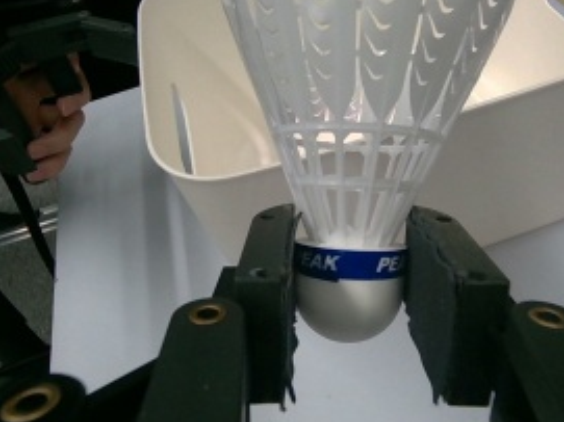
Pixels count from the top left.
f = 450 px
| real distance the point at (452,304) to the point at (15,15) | 12 in. |
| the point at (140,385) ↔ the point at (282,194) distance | 5 in. |
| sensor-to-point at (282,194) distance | 7 in. |
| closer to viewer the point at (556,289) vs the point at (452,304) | The point at (452,304). |
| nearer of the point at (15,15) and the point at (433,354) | The point at (433,354). |
